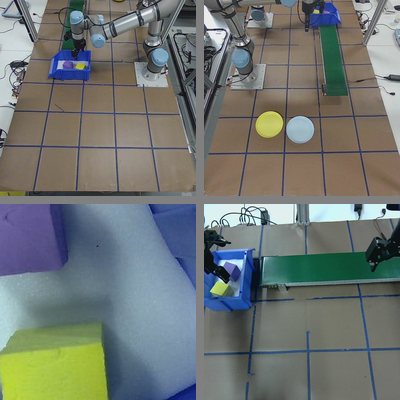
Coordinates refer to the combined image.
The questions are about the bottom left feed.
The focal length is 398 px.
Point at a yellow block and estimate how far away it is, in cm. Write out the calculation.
Location: (55, 387)
Opposite edges: (1, 393), (107, 382)
Size in pixels = √((107 − 1)² + (393 − 382)²) = 107 px
True size ≈ 6.0 cm
Depth = focal length × true size / size in pixels = 398 × 6.0 / 107 = 22.3 cm
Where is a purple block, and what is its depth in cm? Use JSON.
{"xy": [3, 219], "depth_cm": 20.9}
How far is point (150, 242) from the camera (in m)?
0.270
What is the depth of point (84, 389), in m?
0.222
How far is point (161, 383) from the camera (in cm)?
28.2
